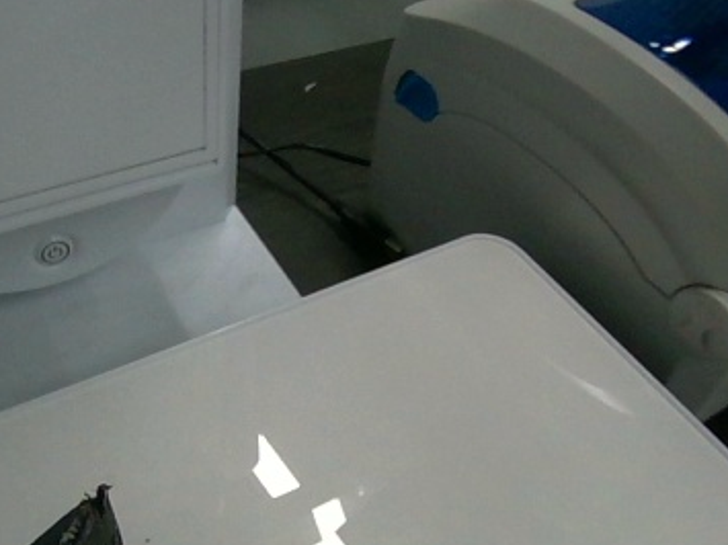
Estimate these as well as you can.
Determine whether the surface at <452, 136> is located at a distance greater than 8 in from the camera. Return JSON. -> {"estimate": true}
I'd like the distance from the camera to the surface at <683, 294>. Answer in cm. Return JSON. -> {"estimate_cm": 30.6}
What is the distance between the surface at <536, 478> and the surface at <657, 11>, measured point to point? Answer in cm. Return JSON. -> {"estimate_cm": 20.6}
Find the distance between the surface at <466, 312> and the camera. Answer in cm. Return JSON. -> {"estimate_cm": 32.2}
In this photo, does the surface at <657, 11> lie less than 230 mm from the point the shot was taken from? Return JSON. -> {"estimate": false}
